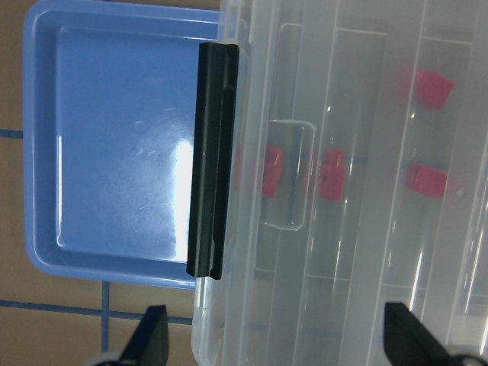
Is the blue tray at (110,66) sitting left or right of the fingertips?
Left.
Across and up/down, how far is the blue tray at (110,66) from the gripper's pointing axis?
Left 177 millimetres / up 168 millimetres.
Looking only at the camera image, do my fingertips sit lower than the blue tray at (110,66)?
Yes.
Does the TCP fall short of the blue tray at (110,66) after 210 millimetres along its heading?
Yes.
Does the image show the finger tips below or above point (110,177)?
Below.
